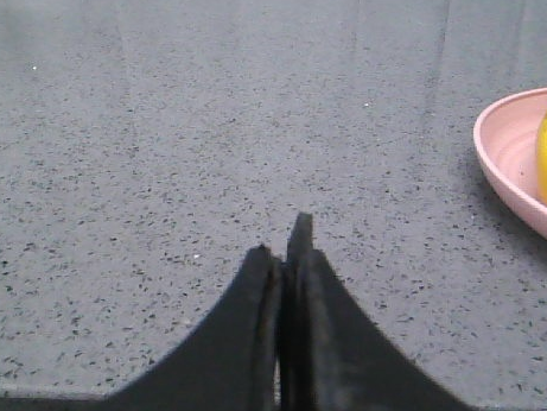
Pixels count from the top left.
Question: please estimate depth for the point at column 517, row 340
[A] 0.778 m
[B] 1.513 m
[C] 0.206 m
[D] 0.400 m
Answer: C

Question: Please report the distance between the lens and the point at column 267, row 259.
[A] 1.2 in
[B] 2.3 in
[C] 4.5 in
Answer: C

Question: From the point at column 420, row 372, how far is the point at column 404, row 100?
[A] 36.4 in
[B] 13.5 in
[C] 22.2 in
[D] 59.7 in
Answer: B

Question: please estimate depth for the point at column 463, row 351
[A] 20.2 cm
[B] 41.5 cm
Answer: A

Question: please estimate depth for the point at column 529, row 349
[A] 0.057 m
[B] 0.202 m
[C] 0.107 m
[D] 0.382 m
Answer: B

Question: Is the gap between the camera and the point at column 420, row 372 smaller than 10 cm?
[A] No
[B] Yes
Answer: B

